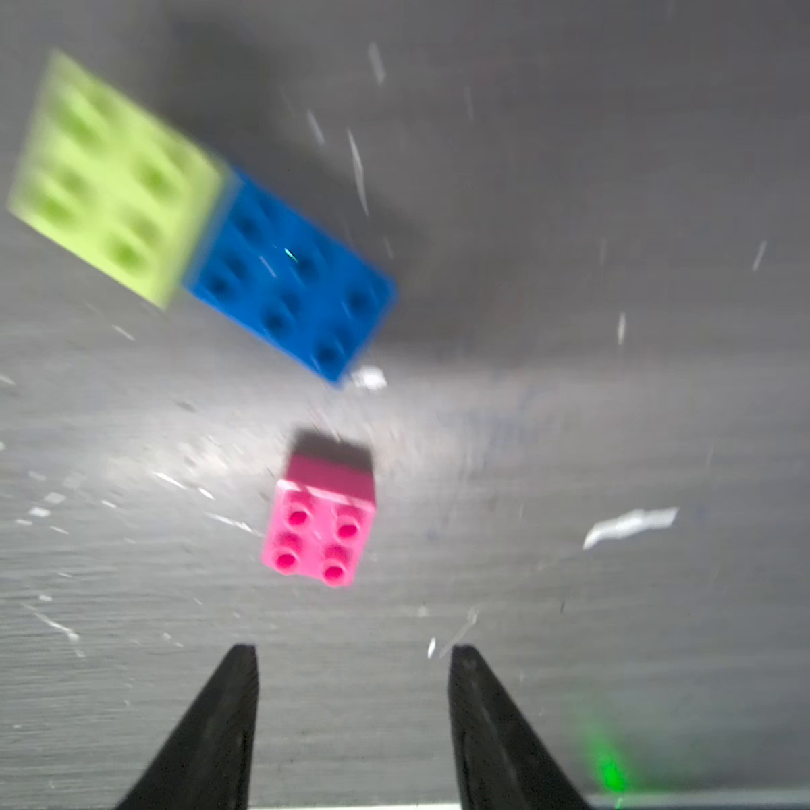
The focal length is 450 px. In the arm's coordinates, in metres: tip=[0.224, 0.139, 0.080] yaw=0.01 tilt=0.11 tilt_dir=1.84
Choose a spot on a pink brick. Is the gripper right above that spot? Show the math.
Pink brick: pixel (322, 516)
Where the gripper would land: (371, 516)
Gap right in the image ~ -0.016 m
Gap up in the image ~ 0.000 m
Image right, in the arm's axes = (cos(yaw), sin(yaw)) = (cos(0.01), sin(0.01)) = (1.000, 0.010)
Image up, in the arm's axes = (-sin(yaw), cos(yaw)) = (-0.010, 1.000)
Move = gap right * image right + gap up * image up = -0.016 * (1.000, 0.010) + 0.000 * (-0.010, 1.000) = (-0.016, 0.000) m
Goal = tip + move = (0.224, 0.139) + (-0.016, 0.000) = (0.208, 0.139) m
Distance to move = sqrt((-0.016)**2 + 0.000**2) = 0.016 m
Lined up (within 0.02 m)? 0.016 < 0.02, so yes
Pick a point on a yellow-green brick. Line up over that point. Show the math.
Yellow-green brick: pixel (119, 187)
Where the gripper would land: (371, 516)
Gap right in the image ~ -0.051 m
Gap up in the image ~ 0.088 m
Image right, in the arm's axes = (cos(yaw), sin(yaw)) = (cos(0.01), sin(0.01)) = (1.000, 0.010)
Image up, in the arm's axes = (-sin(yaw), cos(yaw)) = (-0.010, 1.000)
Move = gap right * image right + gap up * image up = -0.051 * (1.000, 0.010) + 0.088 * (-0.010, 1.000) = (-0.052, 0.087) m
Goal = tip + move = (0.224, 0.139) + (-0.052, 0.087) = (0.172, 0.226) m
Distance to move = sqrt((-0.052)**2 + 0.087**2) = 0.101 m
Lined up before the move (within 0.02 m)? 0.101 >= 0.02, so no
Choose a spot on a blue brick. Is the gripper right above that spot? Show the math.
Blue brick: pixel (277, 277)
Where the gripper would land: (371, 516)
Gap right in the image ~ -0.025 m
Gap up in the image ~ 0.069 m
Image right, in the arm's axes = (cos(yaw), sin(yaw)) = (cos(0.01), sin(0.01)) = (1.000, 0.010)
Image up, in the arm's axes = (-sin(yaw), cos(yaw)) = (-0.010, 1.000)
Move = gap right * image right + gap up * image up = -0.025 * (1.000, 0.010) + 0.069 * (-0.010, 1.000) = (-0.026, 0.069) m
Goal = tip + move = (0.224, 0.139) + (-0.026, 0.069) = (0.198, 0.208) m
Distance to move = sqrt((-0.026)**2 + 0.069**2) = 0.074 m
Lined up (within 0.02 m)? 0.074 >= 0.02, so no
